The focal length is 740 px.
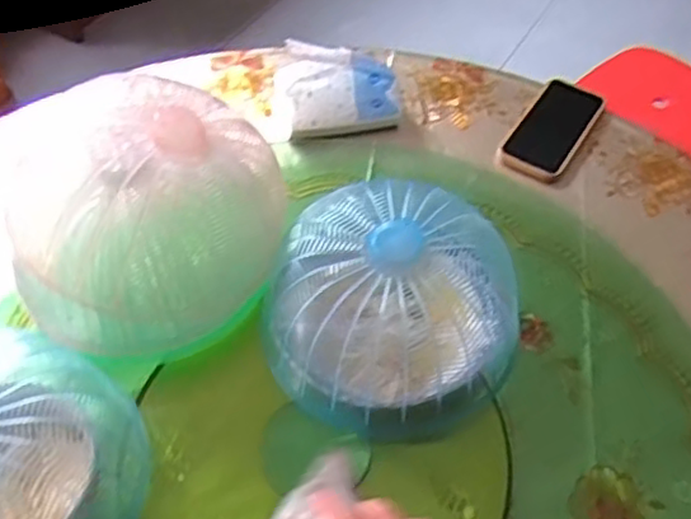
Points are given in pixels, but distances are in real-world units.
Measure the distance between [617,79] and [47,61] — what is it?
58.52 inches

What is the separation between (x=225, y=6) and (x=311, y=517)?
8.277 feet

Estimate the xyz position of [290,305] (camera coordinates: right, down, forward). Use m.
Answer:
(-0.049, 0.041, 0.653)

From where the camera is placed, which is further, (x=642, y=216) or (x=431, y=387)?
(x=642, y=216)

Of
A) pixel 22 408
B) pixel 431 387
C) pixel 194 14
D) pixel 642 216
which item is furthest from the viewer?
pixel 194 14

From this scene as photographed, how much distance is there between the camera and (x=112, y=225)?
0.61 metres

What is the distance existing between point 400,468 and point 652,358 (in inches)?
11.04

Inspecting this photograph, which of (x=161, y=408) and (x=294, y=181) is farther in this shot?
(x=294, y=181)

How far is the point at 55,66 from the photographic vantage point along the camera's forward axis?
6.709 ft

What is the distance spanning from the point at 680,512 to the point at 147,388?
1.593 ft

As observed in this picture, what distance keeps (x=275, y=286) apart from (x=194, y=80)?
429 mm

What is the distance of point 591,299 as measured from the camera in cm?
76.9

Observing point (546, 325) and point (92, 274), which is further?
point (546, 325)

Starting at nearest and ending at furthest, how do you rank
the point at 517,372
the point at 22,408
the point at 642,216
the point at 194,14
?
the point at 22,408 < the point at 517,372 < the point at 642,216 < the point at 194,14

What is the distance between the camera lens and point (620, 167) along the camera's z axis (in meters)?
0.87

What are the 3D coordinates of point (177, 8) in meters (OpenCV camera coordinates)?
(-0.615, -0.917, 2.724)

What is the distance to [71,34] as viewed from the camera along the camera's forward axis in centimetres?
213.2

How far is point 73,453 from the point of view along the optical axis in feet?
1.95

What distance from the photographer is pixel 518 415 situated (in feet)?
2.21

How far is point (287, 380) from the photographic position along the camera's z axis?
665 millimetres

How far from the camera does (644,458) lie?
0.66 meters

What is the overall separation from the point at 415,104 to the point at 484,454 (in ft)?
1.53

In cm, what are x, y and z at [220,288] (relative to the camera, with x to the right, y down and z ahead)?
(-11.1, 2.5, 65.9)
